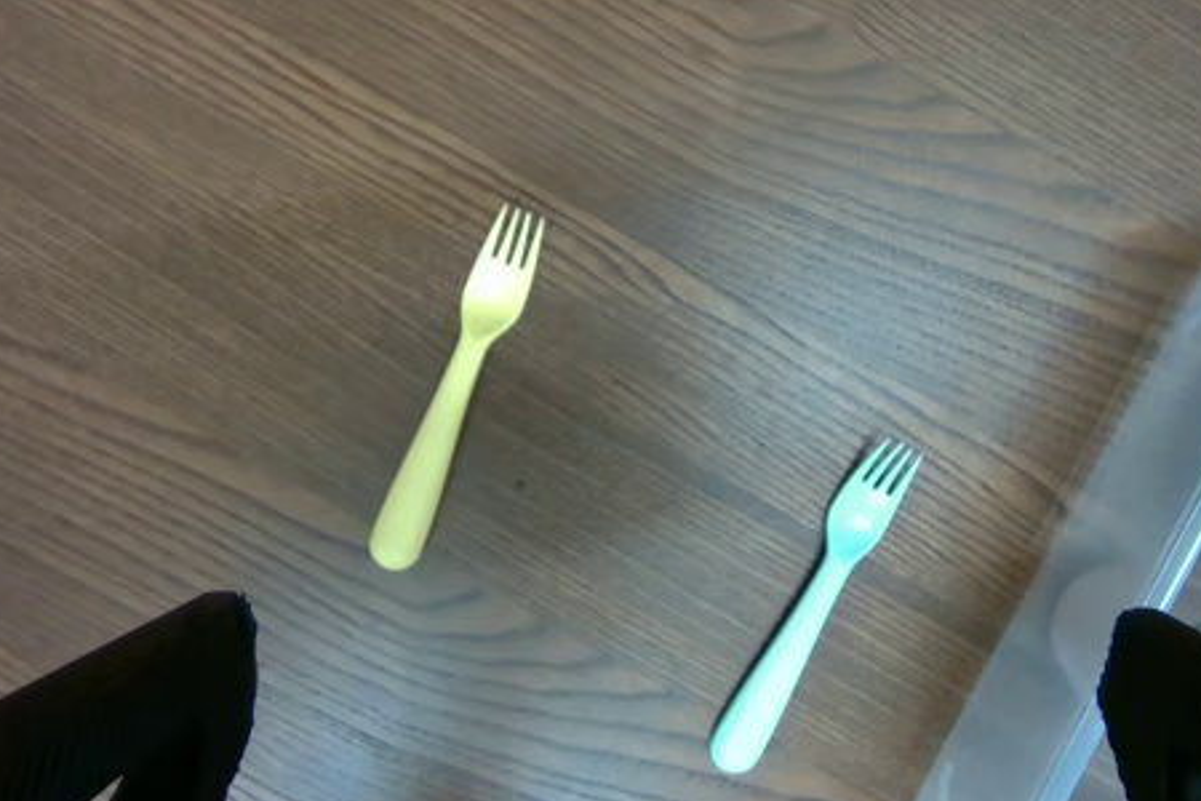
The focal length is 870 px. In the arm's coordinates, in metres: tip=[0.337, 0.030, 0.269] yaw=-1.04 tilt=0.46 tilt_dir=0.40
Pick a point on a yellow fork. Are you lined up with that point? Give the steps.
Yellow fork: at (503, 276)
Going straight down, the gripper lands at: (642, 408)
Offset right in the picture ≈ -0.059 m
Offset up in the picture ≈ 0.056 m
Picture right, in the arm's axes = (cos(yaw), sin(yaw)) = (cos(-1.04), sin(-1.04)) = (0.506, -0.862)
Picture up, in the arm's axes = (-sin(yaw), cos(yaw)) = (0.862, 0.506)
Move = offset right × picture right + offset up × picture up = -0.059 × (0.506, -0.862) + 0.056 × (0.862, 0.506) = (0.018, 0.079) m
Goal = tip + move = (0.337, 0.030) + (0.018, 0.079) = (0.355, 0.109) m
Length of the move = √(0.018² + 0.079²) = 0.081 m
Lined up (within 0.02 m)? 0.081 ≥ 0.02, so no
